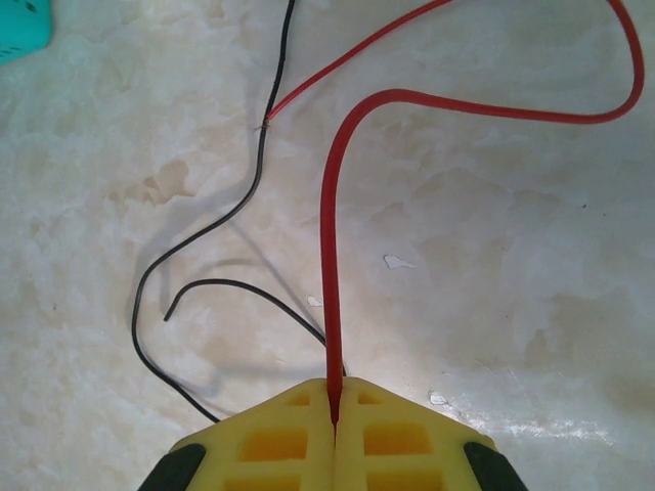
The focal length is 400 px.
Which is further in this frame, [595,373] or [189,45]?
[189,45]

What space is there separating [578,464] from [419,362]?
0.082 metres

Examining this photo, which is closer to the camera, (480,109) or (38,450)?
(480,109)

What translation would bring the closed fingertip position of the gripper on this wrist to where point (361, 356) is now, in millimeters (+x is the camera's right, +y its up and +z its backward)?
(18, -23, -125)

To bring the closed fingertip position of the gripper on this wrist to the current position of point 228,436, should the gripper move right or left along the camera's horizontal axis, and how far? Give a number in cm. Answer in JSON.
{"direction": "left", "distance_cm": 1.7}

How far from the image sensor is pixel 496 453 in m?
0.061

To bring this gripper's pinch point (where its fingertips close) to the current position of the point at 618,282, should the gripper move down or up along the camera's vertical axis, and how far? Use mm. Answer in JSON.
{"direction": "up", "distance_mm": 21}

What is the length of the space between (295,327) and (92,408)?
197 millimetres

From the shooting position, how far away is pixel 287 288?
23.5 centimetres

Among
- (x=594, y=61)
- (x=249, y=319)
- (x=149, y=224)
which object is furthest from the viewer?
(x=149, y=224)

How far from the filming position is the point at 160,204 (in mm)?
271

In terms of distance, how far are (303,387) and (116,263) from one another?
0.834ft

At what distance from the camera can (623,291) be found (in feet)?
0.556

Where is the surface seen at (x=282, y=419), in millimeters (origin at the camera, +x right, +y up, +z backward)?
(-8, -30, -72)

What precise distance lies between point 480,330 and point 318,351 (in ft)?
0.289

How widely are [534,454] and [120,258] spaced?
281 mm

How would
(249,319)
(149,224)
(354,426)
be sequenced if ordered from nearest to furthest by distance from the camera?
(354,426)
(249,319)
(149,224)

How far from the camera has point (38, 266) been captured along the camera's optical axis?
32.7 centimetres

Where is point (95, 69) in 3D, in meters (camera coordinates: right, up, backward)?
(-0.168, 0.131, -0.289)

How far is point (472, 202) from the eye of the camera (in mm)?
192

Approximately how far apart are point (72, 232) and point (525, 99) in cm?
31.9

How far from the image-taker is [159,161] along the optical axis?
0.269 meters

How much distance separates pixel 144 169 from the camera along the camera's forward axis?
0.901 ft

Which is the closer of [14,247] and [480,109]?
[480,109]

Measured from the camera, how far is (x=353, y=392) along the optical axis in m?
0.083

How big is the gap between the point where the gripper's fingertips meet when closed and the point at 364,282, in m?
0.125

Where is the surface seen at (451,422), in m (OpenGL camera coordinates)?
(0.022, -0.030, -0.070)
